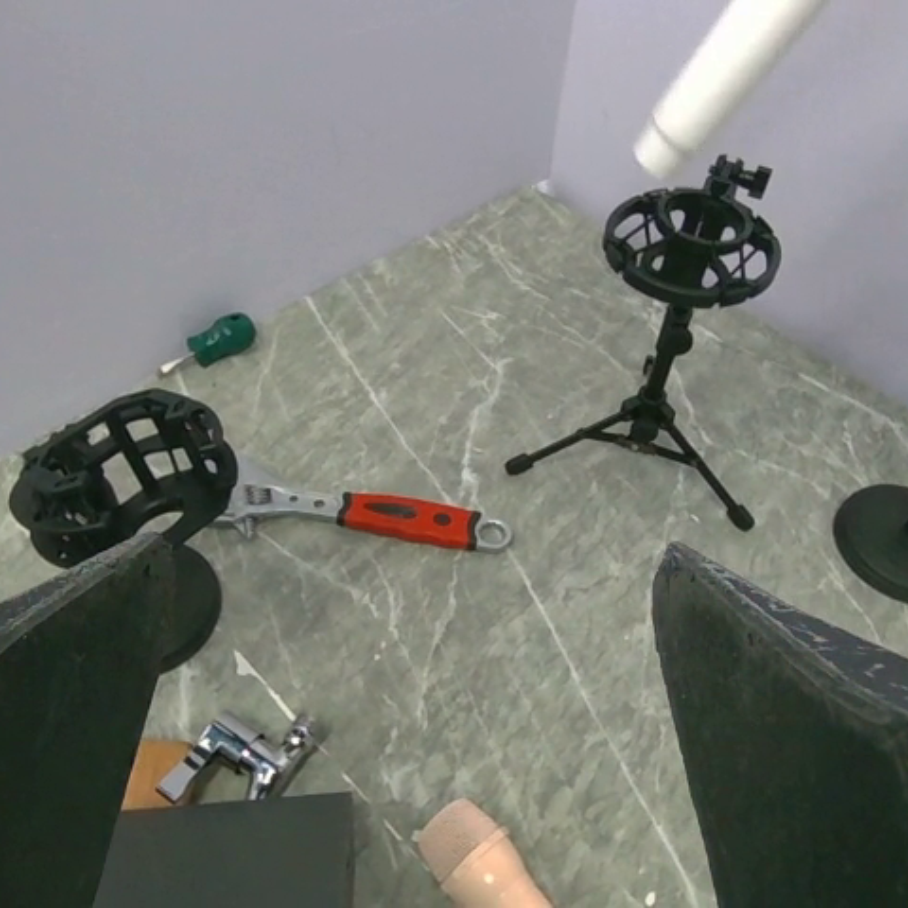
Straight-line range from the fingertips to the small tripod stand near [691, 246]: 34.5 cm.
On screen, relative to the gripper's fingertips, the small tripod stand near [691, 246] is higher.
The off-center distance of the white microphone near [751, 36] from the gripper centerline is 13.5 cm to the right.
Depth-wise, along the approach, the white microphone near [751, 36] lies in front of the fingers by 28.1 cm.
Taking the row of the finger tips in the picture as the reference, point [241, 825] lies below it.
